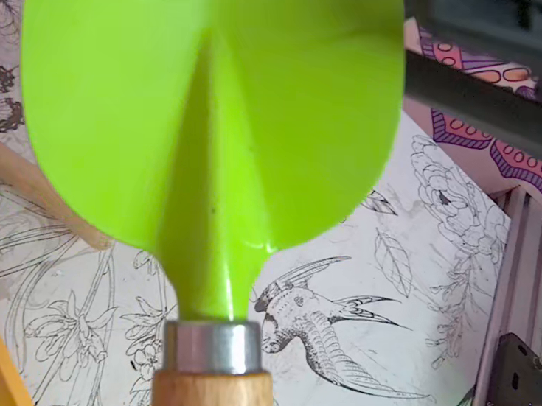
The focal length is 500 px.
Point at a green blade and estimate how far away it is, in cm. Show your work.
Pixel: (215, 20)
Opposite edges: (22, 43), (401, 43)
Span in the image = 401 − 22 = 379 px
True span ≈ 6.4 cm
Distance = focal length × true span ÷ span in the image = 500 × 6.4 ÷ 379 = 8.4 cm
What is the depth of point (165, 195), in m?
0.09
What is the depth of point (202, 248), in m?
0.08
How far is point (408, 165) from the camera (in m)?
0.50
